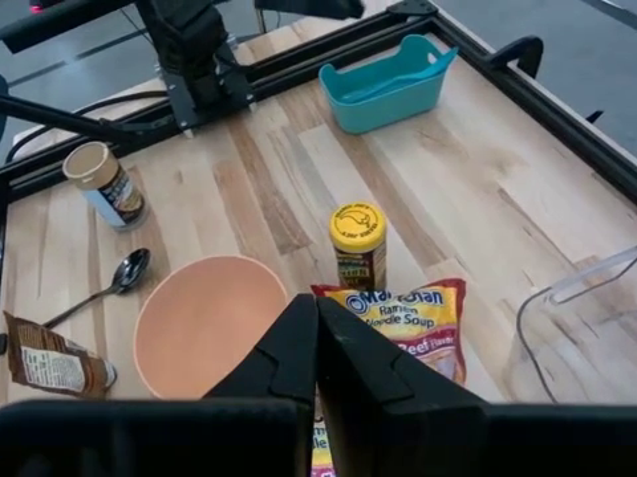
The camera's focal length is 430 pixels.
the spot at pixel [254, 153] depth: 23.9 in
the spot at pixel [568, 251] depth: 18.1 in
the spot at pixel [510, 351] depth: 16.2 in
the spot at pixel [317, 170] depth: 22.5 in
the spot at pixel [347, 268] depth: 16.0 in
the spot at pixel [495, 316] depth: 16.9 in
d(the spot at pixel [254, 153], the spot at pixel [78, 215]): 10.6 in
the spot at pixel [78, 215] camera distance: 23.1 in
